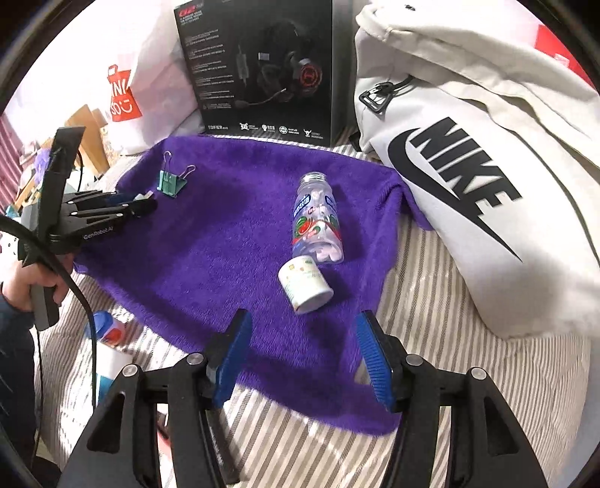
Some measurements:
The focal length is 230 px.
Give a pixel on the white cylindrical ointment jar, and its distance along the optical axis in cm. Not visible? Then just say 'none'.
<306, 283>, 15 cm

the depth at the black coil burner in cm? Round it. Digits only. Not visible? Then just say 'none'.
none

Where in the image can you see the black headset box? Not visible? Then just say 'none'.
<263, 71>

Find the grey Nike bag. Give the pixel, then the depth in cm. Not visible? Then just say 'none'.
<488, 169>, 11 cm

